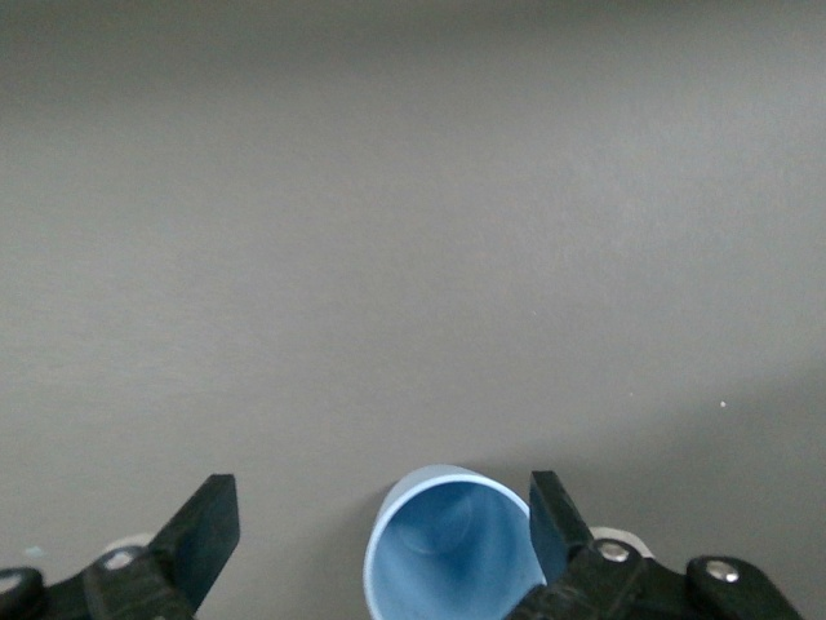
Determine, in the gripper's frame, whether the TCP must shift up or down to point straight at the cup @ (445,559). Down.
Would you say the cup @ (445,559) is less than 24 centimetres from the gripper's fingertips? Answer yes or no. Yes.
